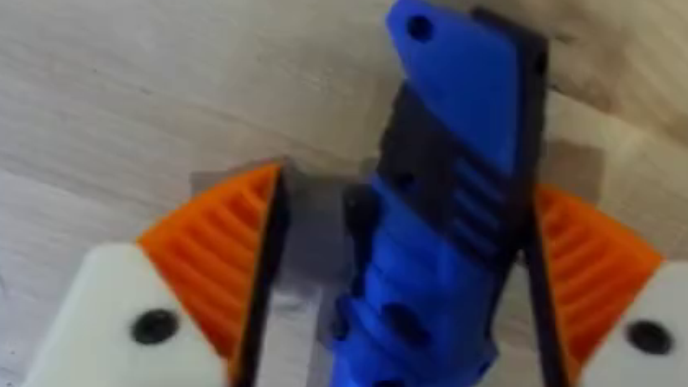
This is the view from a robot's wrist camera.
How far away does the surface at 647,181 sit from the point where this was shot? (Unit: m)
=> 0.20 m
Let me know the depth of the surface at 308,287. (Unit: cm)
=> 22 cm
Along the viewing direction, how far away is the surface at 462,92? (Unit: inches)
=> 7 in
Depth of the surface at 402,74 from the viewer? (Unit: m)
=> 0.19 m
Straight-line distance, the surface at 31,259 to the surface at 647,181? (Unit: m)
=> 0.22 m
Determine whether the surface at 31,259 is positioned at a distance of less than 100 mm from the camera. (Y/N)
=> N
